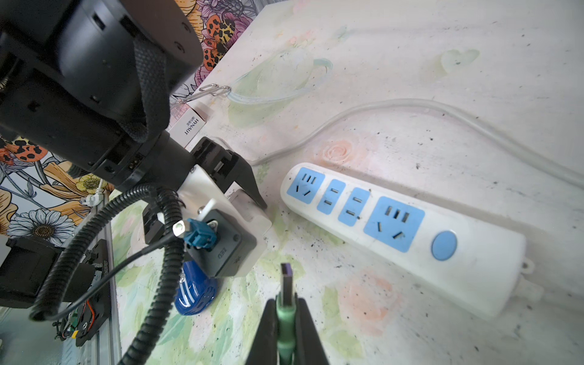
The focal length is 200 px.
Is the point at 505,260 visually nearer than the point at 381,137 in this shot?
Yes

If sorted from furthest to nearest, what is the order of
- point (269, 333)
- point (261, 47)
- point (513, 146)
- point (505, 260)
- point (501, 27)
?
point (261, 47), point (501, 27), point (513, 146), point (505, 260), point (269, 333)

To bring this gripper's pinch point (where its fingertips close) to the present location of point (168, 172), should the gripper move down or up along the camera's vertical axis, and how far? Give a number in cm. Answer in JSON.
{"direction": "up", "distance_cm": 6.5}

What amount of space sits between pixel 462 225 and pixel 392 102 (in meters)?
0.15

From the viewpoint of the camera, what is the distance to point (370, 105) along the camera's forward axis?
24.9 cm

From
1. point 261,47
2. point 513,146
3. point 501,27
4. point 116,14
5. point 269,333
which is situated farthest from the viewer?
point 261,47

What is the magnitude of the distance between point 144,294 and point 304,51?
0.49m

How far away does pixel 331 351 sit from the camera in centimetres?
16.8

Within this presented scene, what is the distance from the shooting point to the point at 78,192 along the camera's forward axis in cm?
57.7

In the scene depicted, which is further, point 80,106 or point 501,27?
point 501,27

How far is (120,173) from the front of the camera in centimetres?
15.0

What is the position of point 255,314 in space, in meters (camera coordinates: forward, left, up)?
(0.213, 0.033, -0.120)

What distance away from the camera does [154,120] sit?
0.12 meters

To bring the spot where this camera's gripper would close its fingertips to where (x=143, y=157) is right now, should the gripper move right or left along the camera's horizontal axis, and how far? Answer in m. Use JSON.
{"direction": "left", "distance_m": 0.111}

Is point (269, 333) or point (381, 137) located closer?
point (269, 333)

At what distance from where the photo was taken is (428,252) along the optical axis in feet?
0.47

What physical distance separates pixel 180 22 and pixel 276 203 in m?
0.19

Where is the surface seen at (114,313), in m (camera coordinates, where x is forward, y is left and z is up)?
(0.338, 0.286, -0.189)

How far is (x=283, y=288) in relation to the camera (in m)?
0.09

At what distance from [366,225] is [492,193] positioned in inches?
3.91

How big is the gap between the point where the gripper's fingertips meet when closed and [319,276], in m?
0.11

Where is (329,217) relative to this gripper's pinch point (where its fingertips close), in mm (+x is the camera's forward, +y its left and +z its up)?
(95, -39, 27)

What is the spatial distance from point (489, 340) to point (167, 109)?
9.55 inches

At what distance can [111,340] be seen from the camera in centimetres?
31.3

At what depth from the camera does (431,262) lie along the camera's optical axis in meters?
0.14

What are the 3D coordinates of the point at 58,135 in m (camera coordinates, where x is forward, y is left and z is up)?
(0.122, 0.136, 0.031)

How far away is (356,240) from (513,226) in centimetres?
11.0
